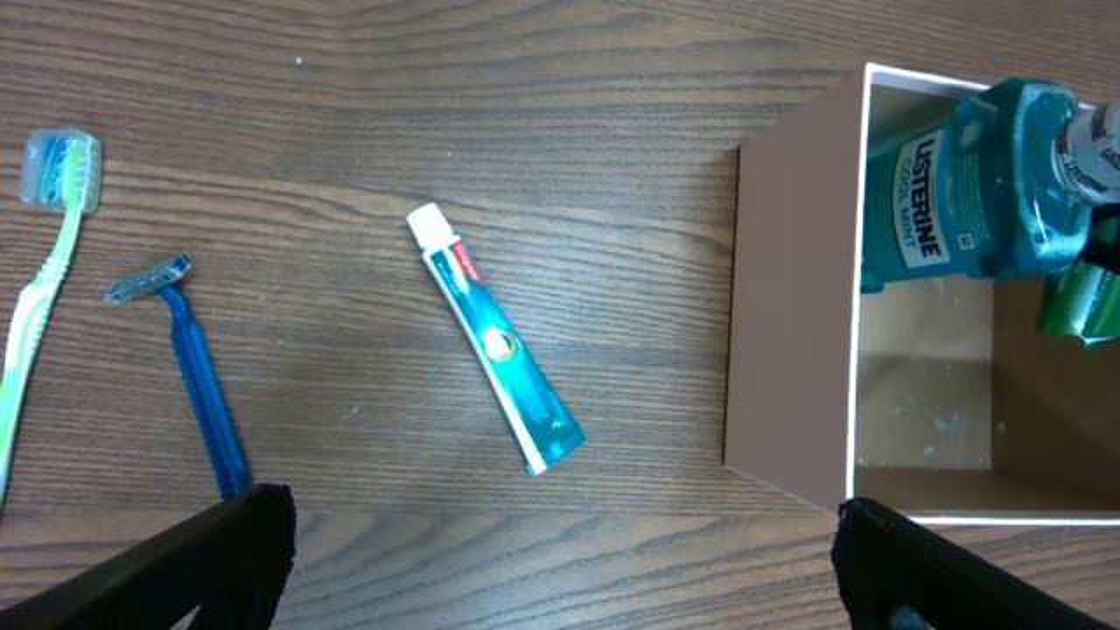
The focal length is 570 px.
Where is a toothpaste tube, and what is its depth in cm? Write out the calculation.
Pixel: (550, 436)
Endpoints: (433, 205), (560, 459)
Apparent size = √((560 - 433)² + (459 - 205)²) = 284 px
True size ≈ 14.1 cm
Depth = focal length · true size / apparent size = 570 · 14.1 / 284 = 28.3 cm
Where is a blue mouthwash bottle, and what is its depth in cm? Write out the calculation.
Pixel: (986, 189)
Endpoints: (979, 93), (998, 277)
Apparent size = √((998 - 979)² + (277 - 93)²) = 185 px
True size ≈ 7.4 cm
Depth = focal length · true size / apparent size = 570 · 7.4 / 185 = 22.8 cm
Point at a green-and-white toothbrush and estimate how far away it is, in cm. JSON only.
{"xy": [60, 181], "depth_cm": 24.7}
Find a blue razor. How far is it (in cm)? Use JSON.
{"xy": [158, 279], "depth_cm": 25.5}
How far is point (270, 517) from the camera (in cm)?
8.8
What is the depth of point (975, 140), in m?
0.218
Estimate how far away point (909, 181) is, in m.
0.247
